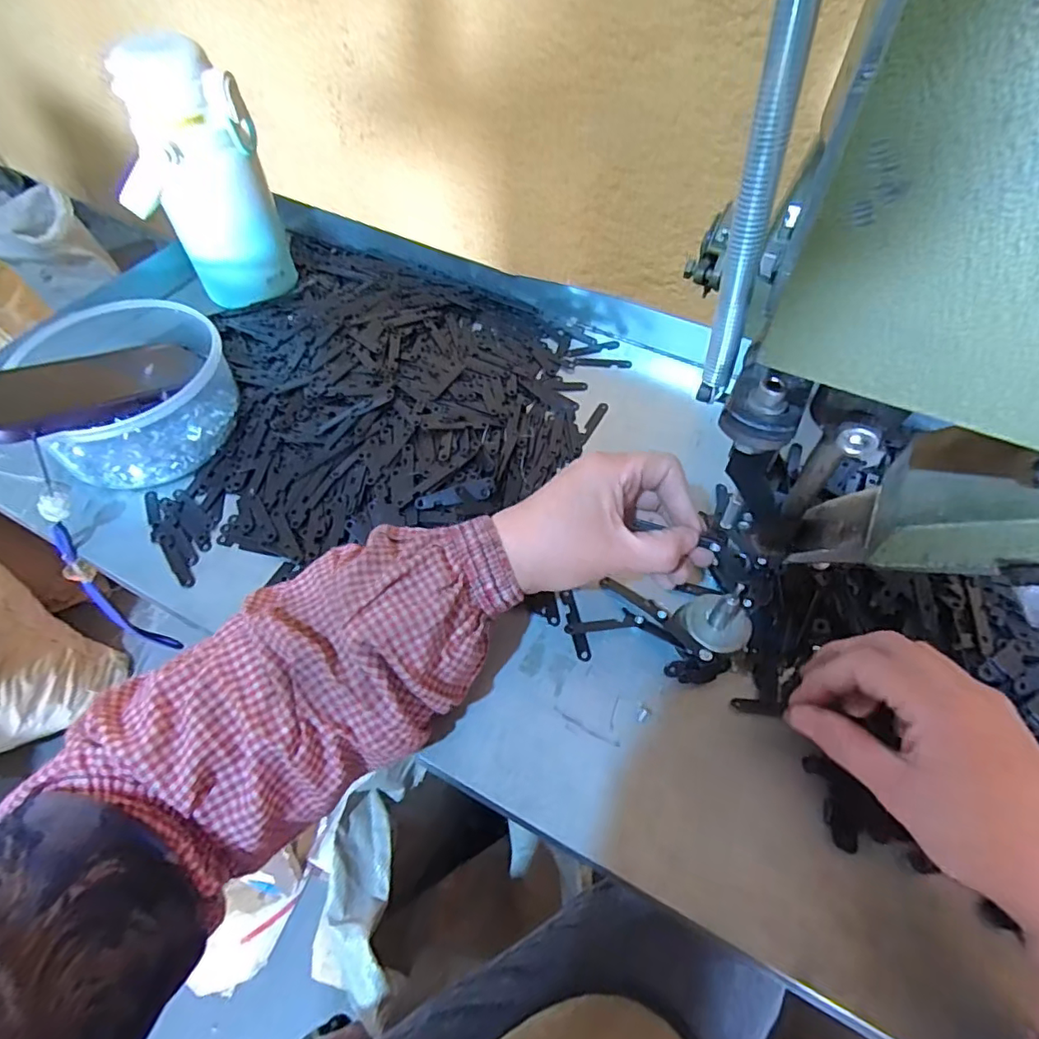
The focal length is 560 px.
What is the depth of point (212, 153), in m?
0.447
